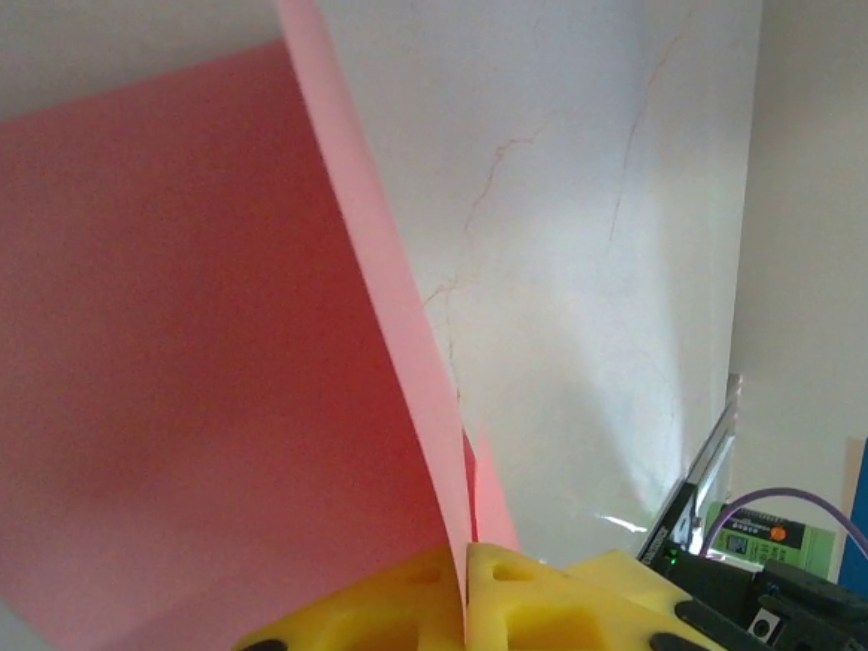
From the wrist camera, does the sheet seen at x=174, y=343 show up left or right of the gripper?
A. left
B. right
A
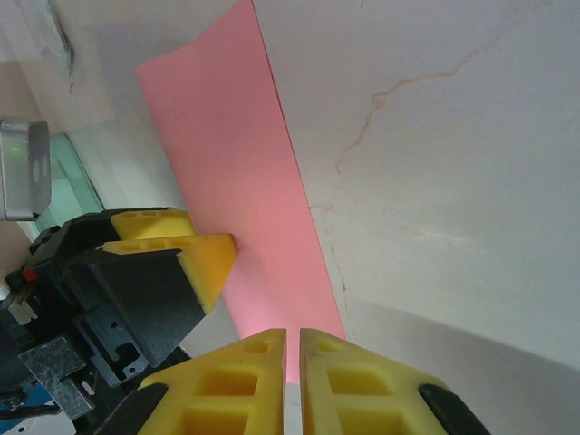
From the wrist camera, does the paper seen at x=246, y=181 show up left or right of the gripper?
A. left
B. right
A
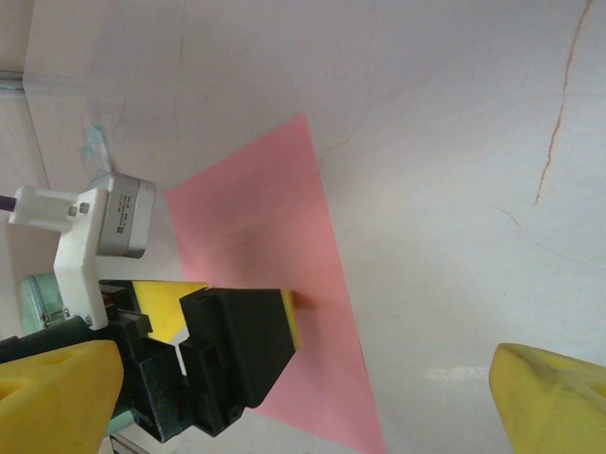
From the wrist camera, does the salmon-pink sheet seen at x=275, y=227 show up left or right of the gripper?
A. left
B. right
A
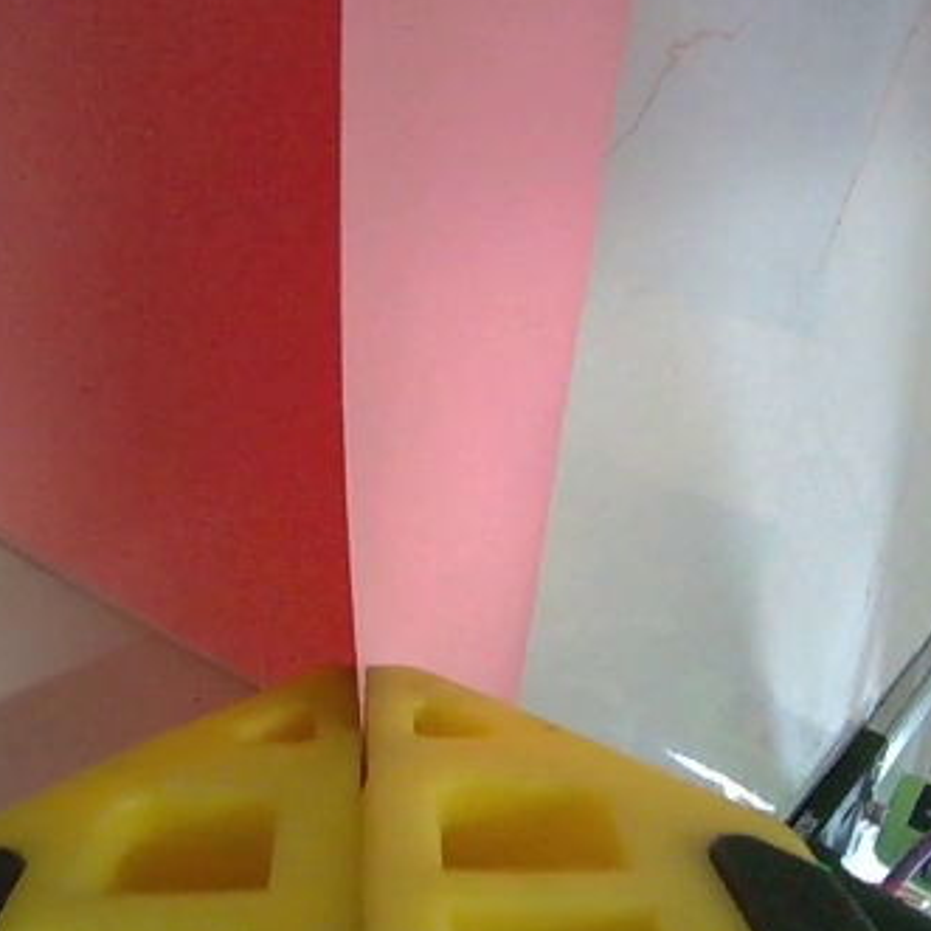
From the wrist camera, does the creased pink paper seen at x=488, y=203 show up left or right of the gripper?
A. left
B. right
B
